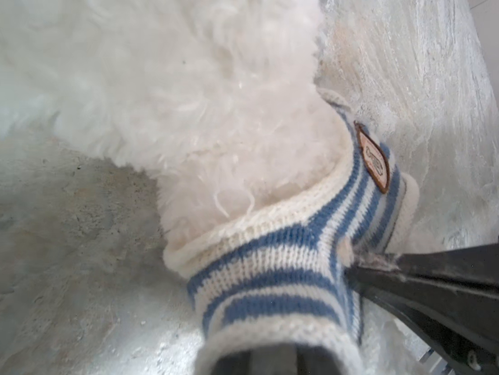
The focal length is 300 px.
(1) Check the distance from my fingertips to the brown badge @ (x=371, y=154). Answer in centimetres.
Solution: 10.0 cm
